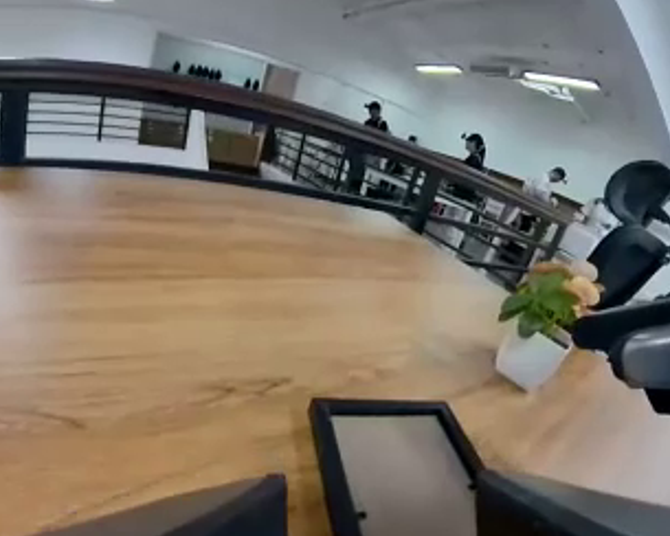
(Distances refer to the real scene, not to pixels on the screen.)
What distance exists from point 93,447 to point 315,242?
0.44 m

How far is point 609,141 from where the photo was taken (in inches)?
149.59

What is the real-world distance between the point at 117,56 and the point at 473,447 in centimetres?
644.2

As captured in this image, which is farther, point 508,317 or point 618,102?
point 618,102

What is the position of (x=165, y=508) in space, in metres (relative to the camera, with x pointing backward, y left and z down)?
(-0.060, 0.040, 0.052)

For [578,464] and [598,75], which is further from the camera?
[598,75]

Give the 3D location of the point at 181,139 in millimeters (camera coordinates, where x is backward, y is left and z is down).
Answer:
(-5078, 2460, -2081)

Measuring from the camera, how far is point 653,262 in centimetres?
59.2

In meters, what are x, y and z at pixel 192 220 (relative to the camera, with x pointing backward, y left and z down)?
(-0.497, 0.218, -0.075)

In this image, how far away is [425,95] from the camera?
562.9 centimetres

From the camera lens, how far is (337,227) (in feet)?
2.28

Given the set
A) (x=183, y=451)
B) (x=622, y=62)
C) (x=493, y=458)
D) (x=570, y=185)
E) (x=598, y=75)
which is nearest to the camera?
(x=183, y=451)

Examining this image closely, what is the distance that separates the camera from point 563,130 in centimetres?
423.7

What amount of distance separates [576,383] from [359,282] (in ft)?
1.09

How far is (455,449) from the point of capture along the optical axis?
0.20 metres

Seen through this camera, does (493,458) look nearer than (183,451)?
No

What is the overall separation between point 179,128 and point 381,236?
17.892 feet

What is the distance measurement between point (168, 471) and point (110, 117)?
604.3cm

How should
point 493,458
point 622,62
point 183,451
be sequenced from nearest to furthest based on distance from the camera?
point 183,451, point 493,458, point 622,62

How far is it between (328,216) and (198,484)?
2.143 ft

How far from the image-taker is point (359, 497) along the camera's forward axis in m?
0.15

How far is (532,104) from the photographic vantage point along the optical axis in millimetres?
4451

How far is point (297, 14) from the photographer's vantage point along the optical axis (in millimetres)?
4944
